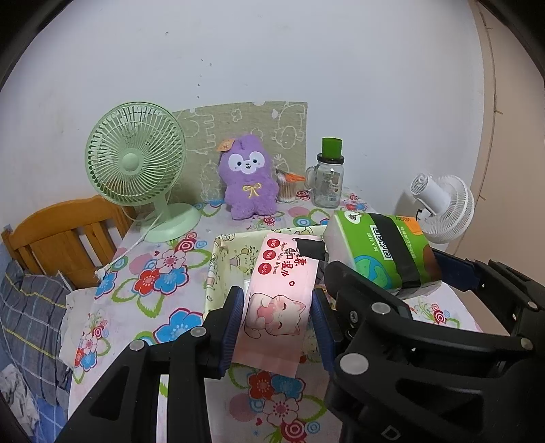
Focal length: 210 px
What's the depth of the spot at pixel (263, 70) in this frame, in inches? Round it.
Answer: 17 inches
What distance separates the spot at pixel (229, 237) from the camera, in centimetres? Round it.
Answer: 30 centimetres
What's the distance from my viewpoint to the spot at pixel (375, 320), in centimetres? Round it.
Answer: 6 centimetres
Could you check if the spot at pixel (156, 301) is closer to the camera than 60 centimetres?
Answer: Yes
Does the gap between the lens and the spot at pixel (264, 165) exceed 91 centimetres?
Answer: No
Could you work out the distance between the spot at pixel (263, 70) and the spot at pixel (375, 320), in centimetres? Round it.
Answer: 61 centimetres
